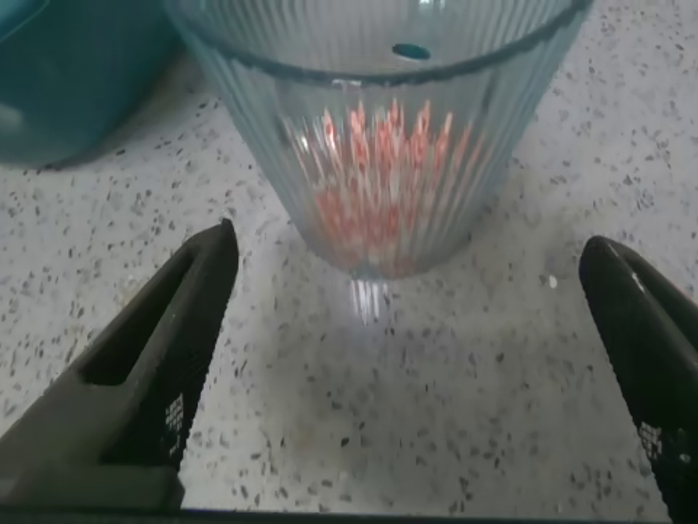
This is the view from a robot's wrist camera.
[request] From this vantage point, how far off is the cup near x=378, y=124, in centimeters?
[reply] Around 8.4 cm.
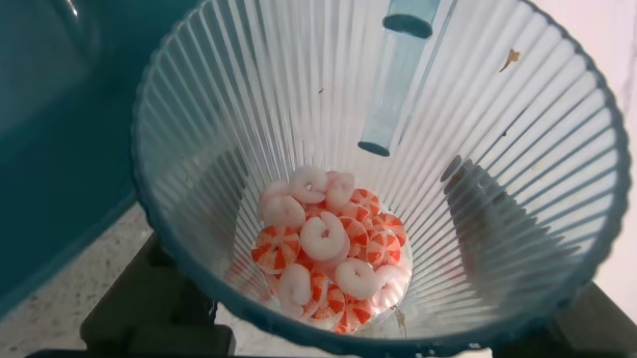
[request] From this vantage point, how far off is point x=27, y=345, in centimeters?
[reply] Around 15.9 cm.
